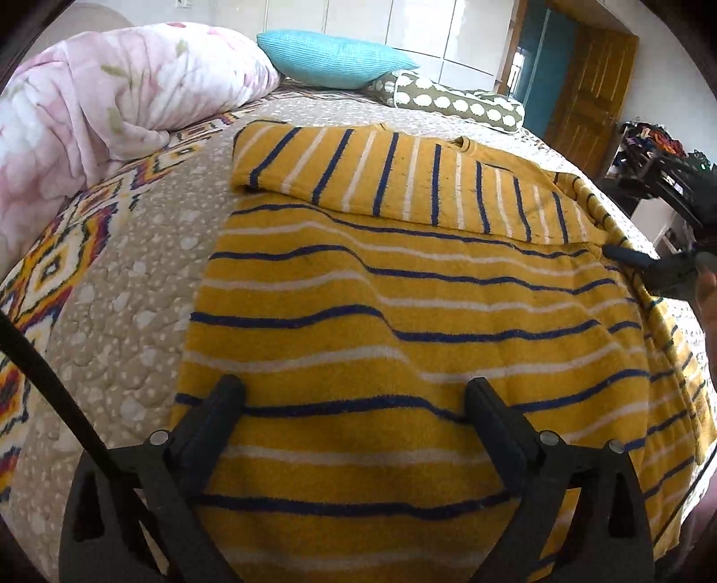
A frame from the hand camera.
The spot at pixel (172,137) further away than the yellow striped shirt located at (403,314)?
yes

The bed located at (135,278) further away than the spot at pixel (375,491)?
yes

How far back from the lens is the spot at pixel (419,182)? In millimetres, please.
Approximately 196 millimetres.

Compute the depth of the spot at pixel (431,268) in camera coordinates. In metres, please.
Estimated at 0.161 metres.

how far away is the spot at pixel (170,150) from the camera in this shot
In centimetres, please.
30.1 centimetres, roughly.

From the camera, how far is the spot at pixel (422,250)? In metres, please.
Looks like 0.171 metres.

